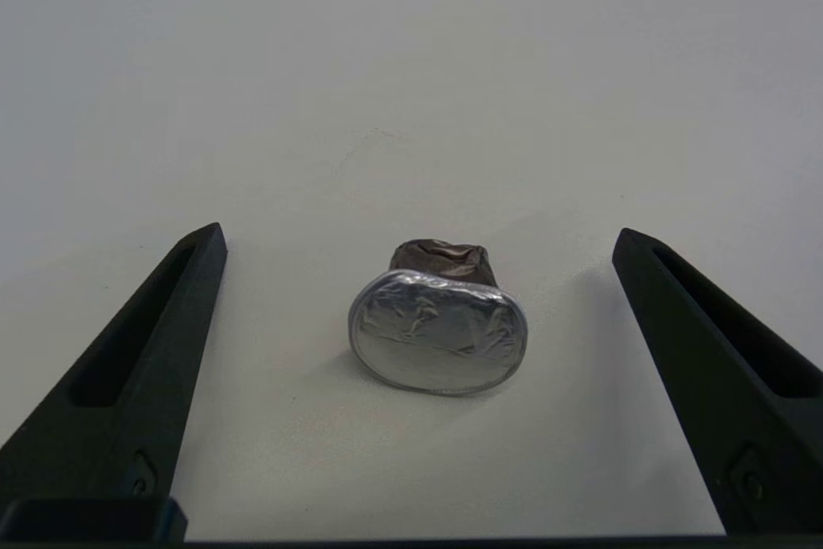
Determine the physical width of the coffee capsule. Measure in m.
About 0.034 metres.
